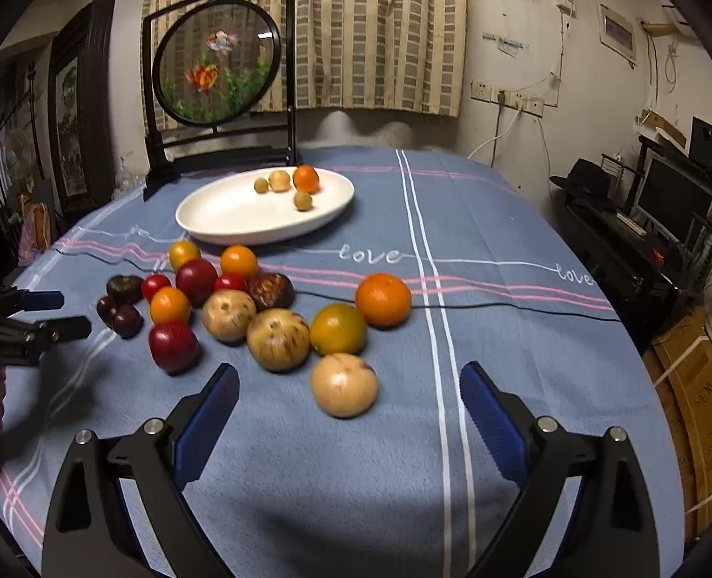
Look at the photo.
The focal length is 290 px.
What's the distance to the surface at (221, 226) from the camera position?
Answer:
14.0 in
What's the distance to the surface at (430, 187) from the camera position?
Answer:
17.5 in
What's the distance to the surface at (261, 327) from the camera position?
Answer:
7.4 in
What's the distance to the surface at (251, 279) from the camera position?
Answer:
9.5 in
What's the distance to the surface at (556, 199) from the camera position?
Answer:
42.5 in
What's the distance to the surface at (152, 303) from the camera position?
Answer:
7.9 in
